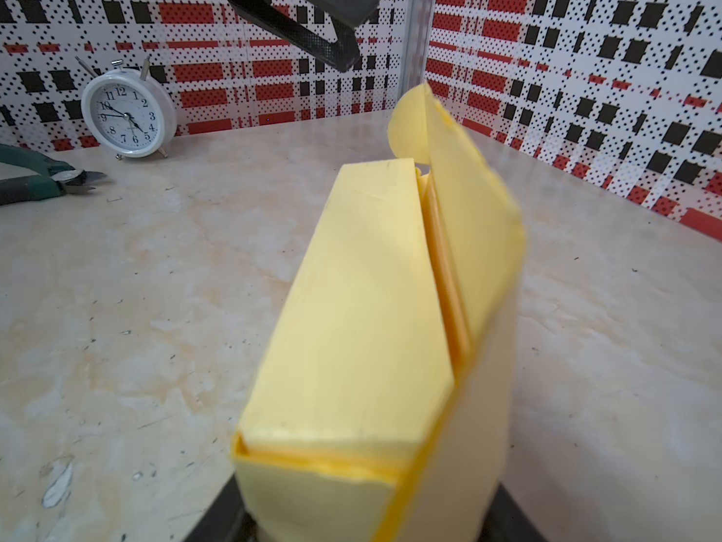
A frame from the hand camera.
Query: In this picture, how far from the camera is pixel [22, 439]? I need it in millimeters. Roughly is fine.
Result: 162
Query: Give the depth of pixel [624, 363] relative to the camera. I need it in millimeters. Roughly is fine.
Result: 221
Query: Out of pixel [302, 67] and pixel [204, 345], which is closer in?
Result: pixel [204, 345]
Query: Quick sanity check: pixel [598, 96] more than 900 mm out from the camera? Write 1 for yes and 0 for no.
Result: 0
Query: For this image, is the camera closer to pixel [80, 370] or not, when compared with pixel [686, 509]? Write 1 for yes and 0 for no.
Result: 0
Query: Pixel [598, 96] from pixel [204, 345], distance? I need it in millimeters. Roughly is fine.
Result: 545
Query: distance pixel [686, 509] and pixel [22, 439]
I need it in millimeters. Roughly is fine.
Result: 323
